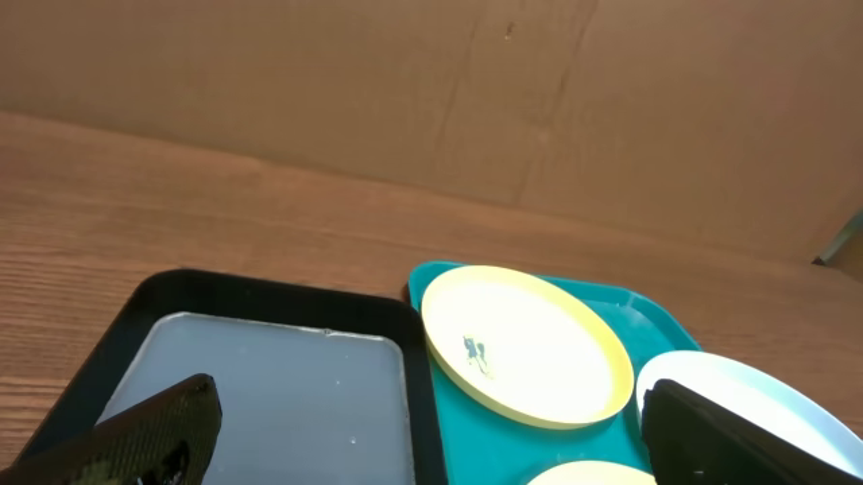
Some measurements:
Input: Give the up/down error between the gripper's forward axis and the light-blue plate at column 755, row 403, measured in the wrist camera view.
[1] 22.1 centimeters down
[2] 22.1 centimeters up
Output: 1
Input: Distance the end effector must still advance to come level with the back plate at column 525, row 345?
[1] 23.7 centimeters
[2] 16.2 centimeters
[3] 34.7 centimeters
Output: 1
Input: Should the hand be moved left or right to match up with the light-blue plate at column 755, row 403?
[1] left
[2] right
Output: 2
Input: Estimate the left/right move needed to align the gripper with the back plate at column 525, row 345.
[1] 8.1 centimeters to the right
[2] 8.1 centimeters to the left
Output: 1
Input: What forward advance puts the fingertips level with the light-blue plate at column 755, row 403?
[1] 42.9 centimeters
[2] 21.0 centimeters
Output: 2
